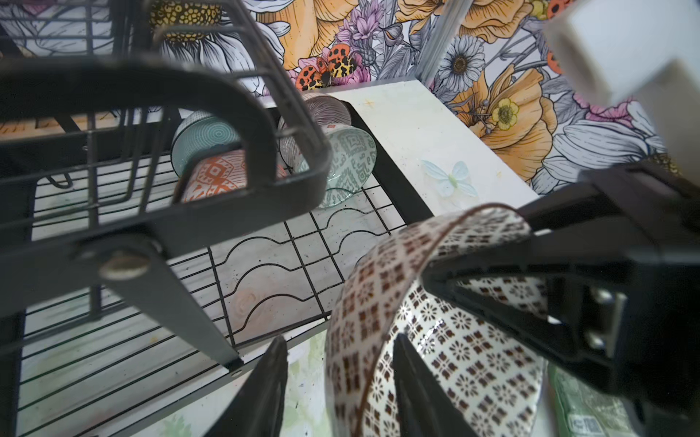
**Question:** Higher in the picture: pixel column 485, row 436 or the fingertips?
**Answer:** the fingertips

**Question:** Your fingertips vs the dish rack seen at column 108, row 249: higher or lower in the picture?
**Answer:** lower

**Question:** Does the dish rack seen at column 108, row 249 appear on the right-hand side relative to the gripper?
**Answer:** no

